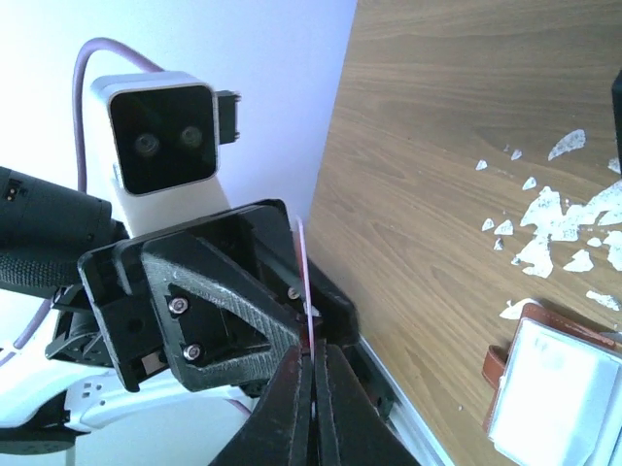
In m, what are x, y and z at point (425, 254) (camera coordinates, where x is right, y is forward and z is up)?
(0.113, 0.382, -0.020)

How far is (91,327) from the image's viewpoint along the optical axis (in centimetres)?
26.0

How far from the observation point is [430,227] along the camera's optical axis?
0.377m

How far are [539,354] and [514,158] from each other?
0.146 metres

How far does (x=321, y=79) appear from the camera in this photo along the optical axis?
637 mm

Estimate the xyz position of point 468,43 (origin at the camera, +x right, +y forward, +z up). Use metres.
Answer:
(0.144, 0.346, 0.176)

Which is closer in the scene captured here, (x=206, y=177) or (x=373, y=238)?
(x=206, y=177)

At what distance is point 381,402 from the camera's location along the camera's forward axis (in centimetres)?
41.8

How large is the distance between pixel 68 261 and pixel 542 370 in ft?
0.949

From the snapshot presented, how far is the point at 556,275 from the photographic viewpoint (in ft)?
0.834

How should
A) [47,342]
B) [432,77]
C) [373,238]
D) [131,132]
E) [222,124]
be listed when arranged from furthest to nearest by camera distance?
1. [373,238]
2. [432,77]
3. [47,342]
4. [222,124]
5. [131,132]

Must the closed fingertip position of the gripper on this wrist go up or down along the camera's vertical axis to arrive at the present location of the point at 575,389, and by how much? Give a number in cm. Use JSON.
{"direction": "down", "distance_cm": 6.0}

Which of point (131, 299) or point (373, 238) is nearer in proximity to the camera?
point (131, 299)

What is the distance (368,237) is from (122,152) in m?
0.372

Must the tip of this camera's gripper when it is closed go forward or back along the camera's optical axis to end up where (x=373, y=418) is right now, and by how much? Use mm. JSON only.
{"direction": "back", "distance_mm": 36}

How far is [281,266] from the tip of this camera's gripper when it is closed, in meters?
0.055

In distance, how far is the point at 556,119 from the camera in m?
0.263

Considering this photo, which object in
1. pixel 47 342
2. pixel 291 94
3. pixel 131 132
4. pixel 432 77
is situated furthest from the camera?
pixel 291 94

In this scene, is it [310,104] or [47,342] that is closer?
[47,342]

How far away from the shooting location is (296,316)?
0.378 feet

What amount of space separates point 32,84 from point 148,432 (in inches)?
25.48

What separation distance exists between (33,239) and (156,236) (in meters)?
0.091

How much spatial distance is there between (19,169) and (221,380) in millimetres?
599

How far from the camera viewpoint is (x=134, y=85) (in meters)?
0.138

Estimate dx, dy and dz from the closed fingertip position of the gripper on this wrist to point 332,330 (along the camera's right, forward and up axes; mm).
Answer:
(6, 35, 0)

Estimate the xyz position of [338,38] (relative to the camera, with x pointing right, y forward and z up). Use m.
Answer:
(0.043, 0.617, 0.321)

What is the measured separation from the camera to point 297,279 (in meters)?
0.137
